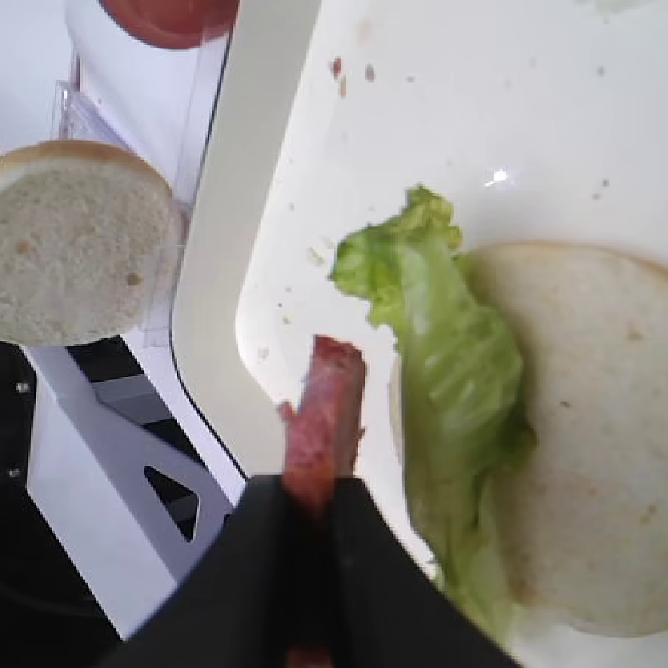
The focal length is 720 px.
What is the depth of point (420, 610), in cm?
7.9
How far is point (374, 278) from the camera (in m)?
0.171
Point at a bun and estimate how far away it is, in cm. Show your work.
Location: (624, 444)
Opposite edges: (609, 250), (651, 632)
Size in pixels = √((651 − 609)² + (632 − 250)²) = 384 px
Real size ≈ 8.0 cm
Depth = focal length × real size ÷ size in pixels = 720 × 8.0 ÷ 384 = 15.0 cm
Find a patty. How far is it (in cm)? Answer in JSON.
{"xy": [324, 416], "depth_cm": 11.5}
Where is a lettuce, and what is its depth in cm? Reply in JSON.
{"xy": [450, 401], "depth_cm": 14.9}
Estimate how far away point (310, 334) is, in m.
0.251
